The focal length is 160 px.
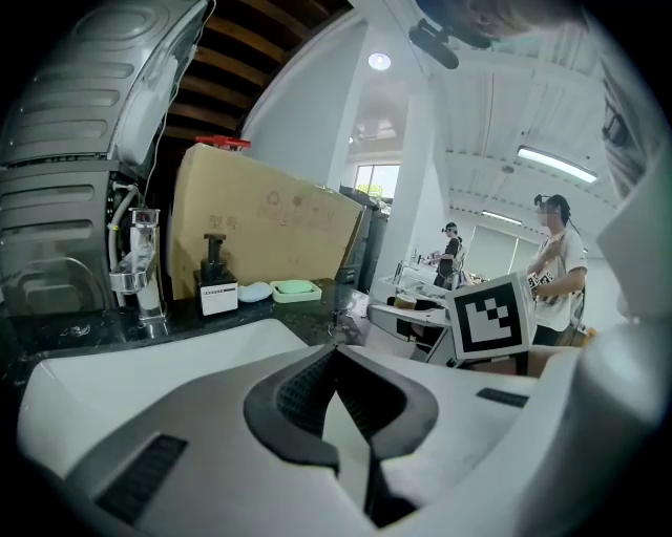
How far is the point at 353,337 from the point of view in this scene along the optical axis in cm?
28.4

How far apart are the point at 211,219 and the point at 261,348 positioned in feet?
0.797

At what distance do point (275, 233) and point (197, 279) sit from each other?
0.190 m

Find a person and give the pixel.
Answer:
(559, 274)

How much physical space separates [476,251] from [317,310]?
18.618ft

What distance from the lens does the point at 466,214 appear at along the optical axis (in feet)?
12.853

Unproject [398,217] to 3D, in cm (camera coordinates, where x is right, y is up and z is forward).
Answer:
(55.8, 45.2, 129.5)

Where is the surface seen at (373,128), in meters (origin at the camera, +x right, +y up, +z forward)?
(0.729, 2.651, 2.362)

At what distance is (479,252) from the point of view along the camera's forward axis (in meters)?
3.847

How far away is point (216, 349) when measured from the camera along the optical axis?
18.8cm

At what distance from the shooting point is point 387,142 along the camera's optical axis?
2626mm

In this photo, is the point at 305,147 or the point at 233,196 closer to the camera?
the point at 233,196

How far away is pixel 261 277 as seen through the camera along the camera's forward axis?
37.1 cm

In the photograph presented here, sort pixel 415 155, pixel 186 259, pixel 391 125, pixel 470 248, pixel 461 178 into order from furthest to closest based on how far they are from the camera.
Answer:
pixel 470 248 → pixel 461 178 → pixel 391 125 → pixel 415 155 → pixel 186 259

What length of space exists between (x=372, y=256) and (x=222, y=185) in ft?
4.846

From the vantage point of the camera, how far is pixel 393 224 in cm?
133.0

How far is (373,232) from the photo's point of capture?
1.450m

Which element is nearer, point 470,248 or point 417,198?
point 417,198
